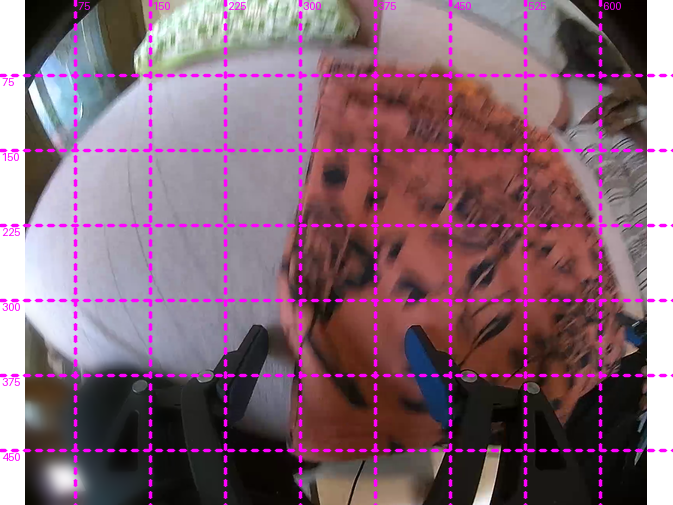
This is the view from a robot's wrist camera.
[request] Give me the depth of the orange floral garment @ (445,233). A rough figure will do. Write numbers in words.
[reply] One hundred forty-five millimetres.
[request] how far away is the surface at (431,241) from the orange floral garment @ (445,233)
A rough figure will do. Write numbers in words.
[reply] Fifteen millimetres.
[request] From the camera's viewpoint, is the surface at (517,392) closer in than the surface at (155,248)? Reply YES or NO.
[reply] YES.
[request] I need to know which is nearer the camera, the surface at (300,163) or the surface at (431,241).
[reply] The surface at (431,241).
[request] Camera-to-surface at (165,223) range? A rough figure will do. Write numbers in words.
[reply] One hundred thirty-five millimetres.
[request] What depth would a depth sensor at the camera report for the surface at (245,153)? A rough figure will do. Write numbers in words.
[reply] One hundred sixty-nine millimetres.
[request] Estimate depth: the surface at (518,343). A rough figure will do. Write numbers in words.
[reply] One hundred nineteen millimetres.
